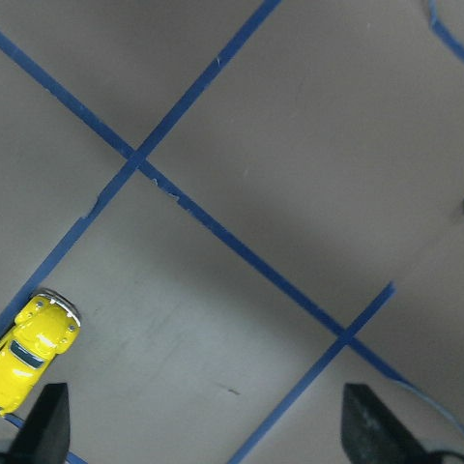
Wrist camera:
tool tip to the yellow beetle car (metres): 0.221
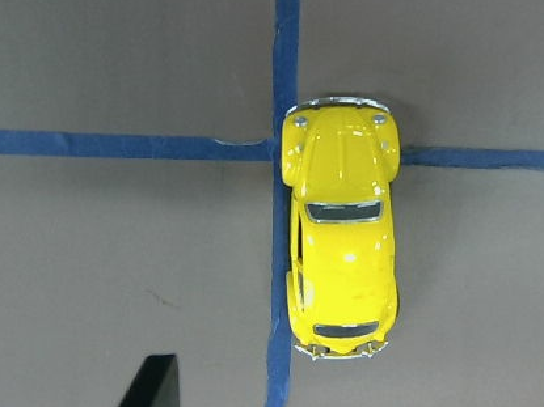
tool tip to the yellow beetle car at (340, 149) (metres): 0.094
